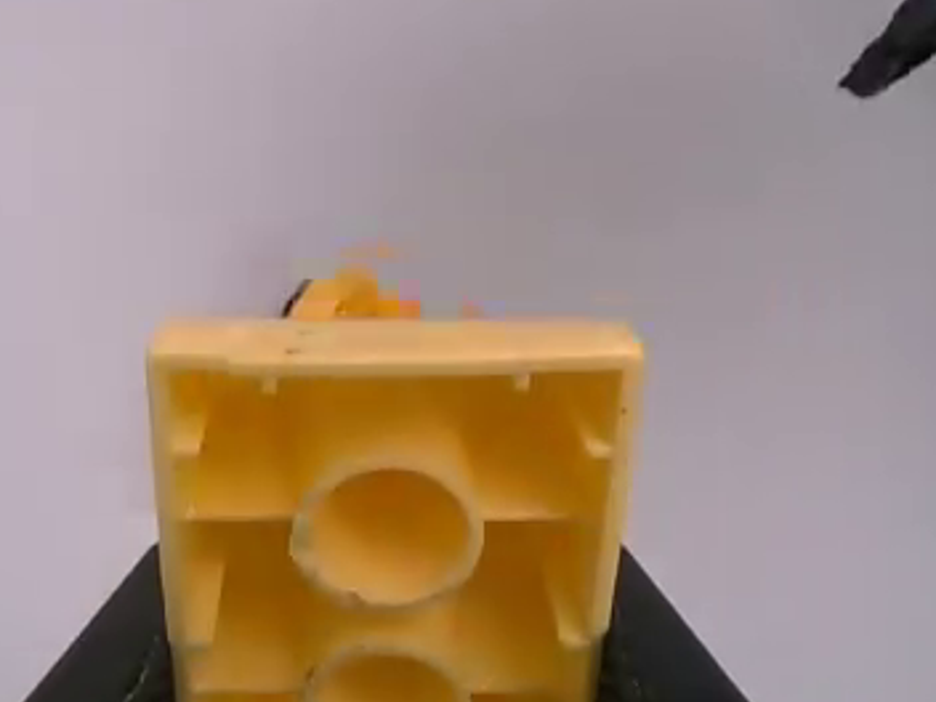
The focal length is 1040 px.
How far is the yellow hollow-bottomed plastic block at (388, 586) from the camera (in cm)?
7.0
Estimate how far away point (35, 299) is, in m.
0.339
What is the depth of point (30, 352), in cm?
33.0
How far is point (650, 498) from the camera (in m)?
0.340
